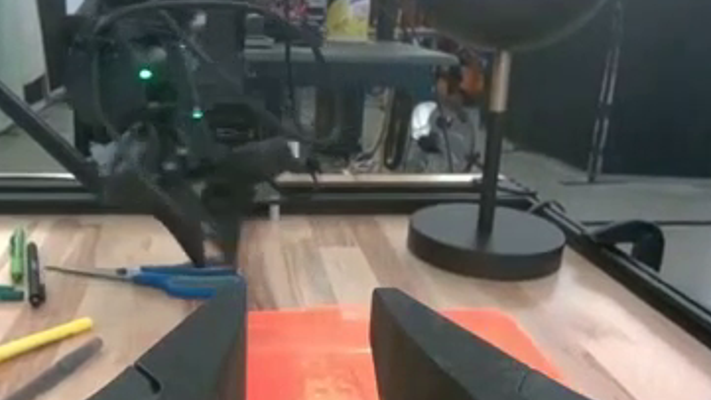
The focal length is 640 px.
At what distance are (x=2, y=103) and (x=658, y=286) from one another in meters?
0.694

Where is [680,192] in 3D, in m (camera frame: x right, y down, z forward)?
(1.793, -0.043, 3.916)

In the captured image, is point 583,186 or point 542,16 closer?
point 542,16

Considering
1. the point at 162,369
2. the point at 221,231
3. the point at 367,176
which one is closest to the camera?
the point at 162,369

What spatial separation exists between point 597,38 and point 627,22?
0.165 meters

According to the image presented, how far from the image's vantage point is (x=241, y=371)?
0.089 m

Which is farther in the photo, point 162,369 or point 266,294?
point 266,294

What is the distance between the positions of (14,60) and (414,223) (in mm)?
4091

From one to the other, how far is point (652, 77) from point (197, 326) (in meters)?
4.196

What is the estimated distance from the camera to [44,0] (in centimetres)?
406.8

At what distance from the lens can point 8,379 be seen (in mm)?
400

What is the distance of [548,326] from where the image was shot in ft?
1.804

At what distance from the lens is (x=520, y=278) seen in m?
0.632

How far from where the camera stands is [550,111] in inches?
163.08

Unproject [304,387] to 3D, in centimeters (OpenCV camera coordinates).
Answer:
(-3.5, 12.4, 42.5)

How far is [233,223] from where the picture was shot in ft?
1.811

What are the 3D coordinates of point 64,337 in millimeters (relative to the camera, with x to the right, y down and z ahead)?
(-219, 104, 454)

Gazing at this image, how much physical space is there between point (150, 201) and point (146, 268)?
0.240ft

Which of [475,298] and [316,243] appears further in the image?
[316,243]

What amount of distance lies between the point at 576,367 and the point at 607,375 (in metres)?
0.020

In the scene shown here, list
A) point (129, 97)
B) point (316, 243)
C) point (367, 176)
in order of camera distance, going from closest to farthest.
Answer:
point (129, 97), point (316, 243), point (367, 176)

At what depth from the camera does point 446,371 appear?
3.06 inches

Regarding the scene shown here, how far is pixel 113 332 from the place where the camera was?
47.2 cm
